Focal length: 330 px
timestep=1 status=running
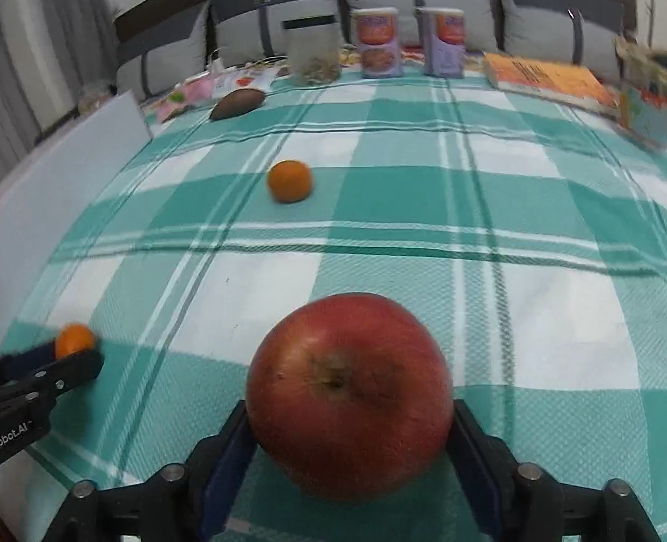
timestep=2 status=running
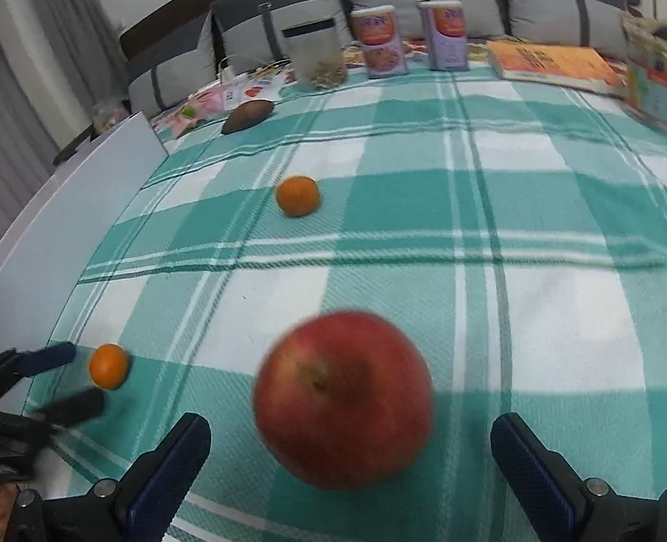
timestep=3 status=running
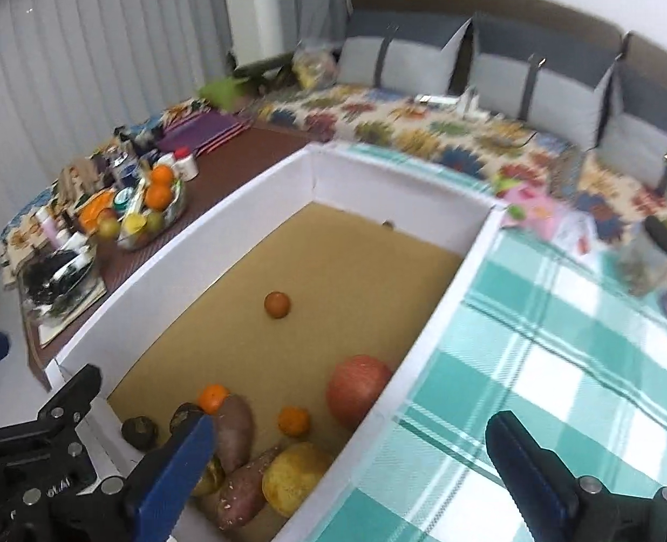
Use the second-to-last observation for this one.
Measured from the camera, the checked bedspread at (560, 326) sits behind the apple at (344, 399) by 1.9 inches.
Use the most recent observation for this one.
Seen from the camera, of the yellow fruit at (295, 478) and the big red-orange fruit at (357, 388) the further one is the big red-orange fruit.
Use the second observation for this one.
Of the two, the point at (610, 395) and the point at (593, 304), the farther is the point at (593, 304).
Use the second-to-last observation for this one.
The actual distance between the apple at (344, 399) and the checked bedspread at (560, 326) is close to 4.8 inches.
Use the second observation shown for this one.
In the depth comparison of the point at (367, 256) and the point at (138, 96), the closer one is the point at (367, 256).
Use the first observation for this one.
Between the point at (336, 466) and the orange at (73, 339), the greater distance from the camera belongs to the orange at (73, 339).
